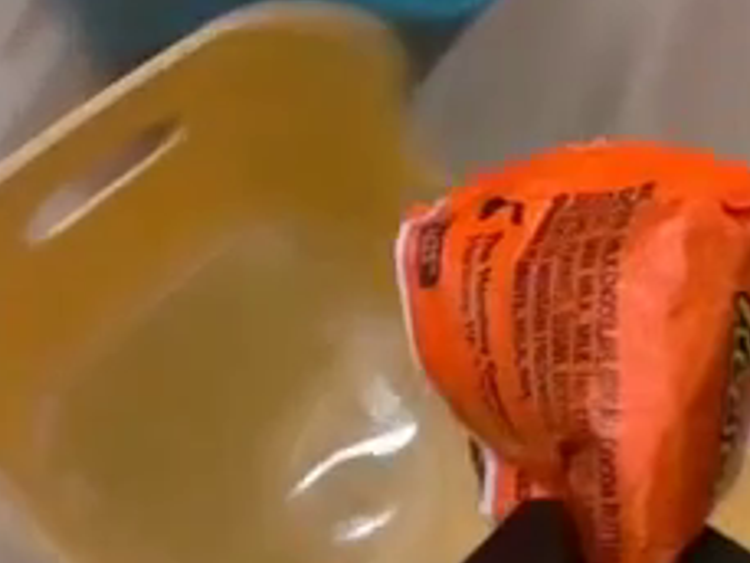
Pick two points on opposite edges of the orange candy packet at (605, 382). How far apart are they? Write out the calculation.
Physical span ≈ 3.5 cm
Opposite edges: (407, 313), (744, 431)
Apparent span = sqrt((744 - 407)^2 + (431 - 313)^2) = 357 px
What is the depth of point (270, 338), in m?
0.225
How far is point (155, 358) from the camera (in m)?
0.216
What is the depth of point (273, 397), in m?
0.222
